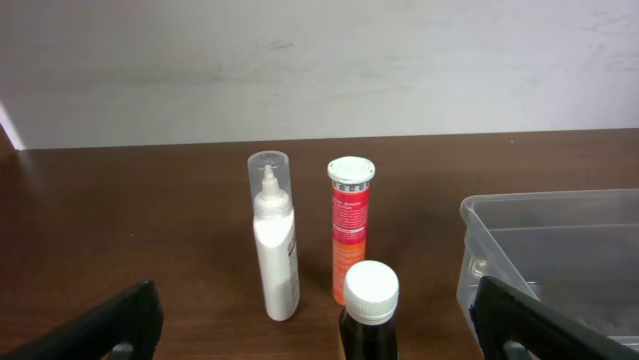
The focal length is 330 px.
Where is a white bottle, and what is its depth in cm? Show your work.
Position in the image: (274, 220)
Opposite edges: (255, 243), (294, 241)
Size in the image = sqrt((294 - 255)^2 + (243 - 241)^2) = 39 px
Real size: about 2.9 cm
Depth = focal length * real size / size in the image = 330 * 2.9 / 39 = 24.5 cm
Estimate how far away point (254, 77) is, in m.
0.568
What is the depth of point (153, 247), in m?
0.374
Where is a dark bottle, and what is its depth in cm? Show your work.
Position in the image: (371, 284)
Opposite edges: (344, 310), (393, 311)
Size in the image = sqrt((393 - 344)^2 + (311 - 310)^2) = 49 px
Real size: about 2.7 cm
Depth = focal length * real size / size in the image = 330 * 2.7 / 49 = 18.2 cm
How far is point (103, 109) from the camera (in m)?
0.588
